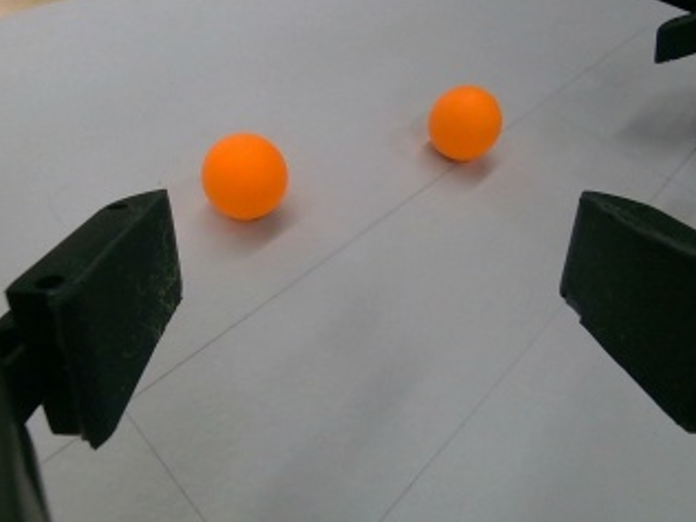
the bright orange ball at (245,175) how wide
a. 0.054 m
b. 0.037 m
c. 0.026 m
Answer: b.
